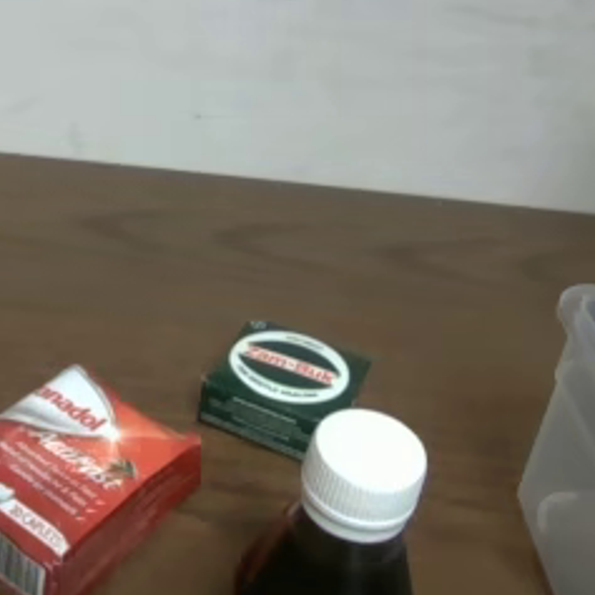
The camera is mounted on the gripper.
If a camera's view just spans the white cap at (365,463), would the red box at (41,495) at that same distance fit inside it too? no
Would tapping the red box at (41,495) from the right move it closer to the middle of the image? no
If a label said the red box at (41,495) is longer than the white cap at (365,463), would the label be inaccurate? no
